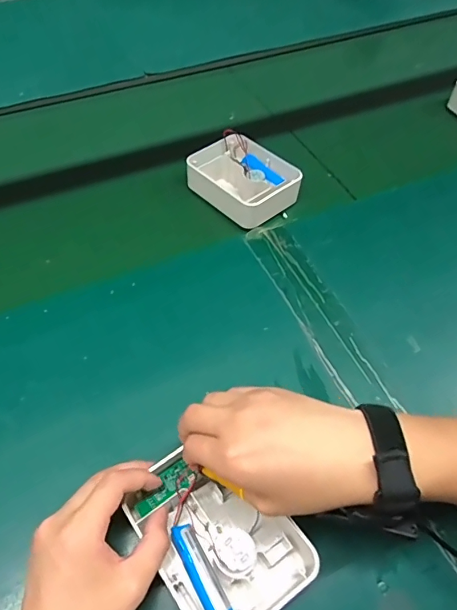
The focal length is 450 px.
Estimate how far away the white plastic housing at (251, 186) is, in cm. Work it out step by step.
Endpoints: (198, 150), (282, 211)
Actual size ≈ 13.6 cm
Size in the image = √((282 - 198)² + (211 - 150)²) = 104 px
Distance = focal length · actual size / size in the image = 450 · 13.6 / 104 = 58.8 cm
